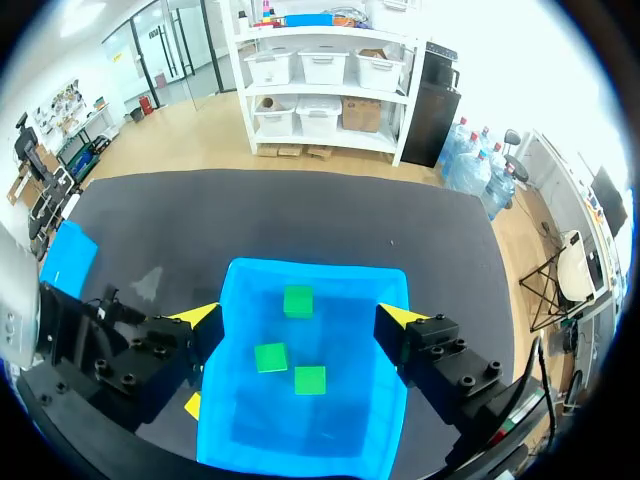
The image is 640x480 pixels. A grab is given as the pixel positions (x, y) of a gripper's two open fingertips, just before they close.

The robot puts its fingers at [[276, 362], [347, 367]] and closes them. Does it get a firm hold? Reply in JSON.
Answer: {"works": false, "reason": "blocked"}

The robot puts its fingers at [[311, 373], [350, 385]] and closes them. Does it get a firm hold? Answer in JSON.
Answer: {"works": false, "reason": "finger_hits_object"}

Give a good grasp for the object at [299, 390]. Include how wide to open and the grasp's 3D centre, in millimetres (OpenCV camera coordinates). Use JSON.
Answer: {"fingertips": [[309, 402], [311, 353]], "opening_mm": 56, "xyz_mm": [3, 149, 180]}

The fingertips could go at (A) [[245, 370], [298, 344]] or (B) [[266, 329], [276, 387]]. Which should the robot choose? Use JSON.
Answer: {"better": "B", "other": "blocked"}

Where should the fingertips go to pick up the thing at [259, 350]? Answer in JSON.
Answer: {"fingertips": [[265, 391], [283, 322]]}

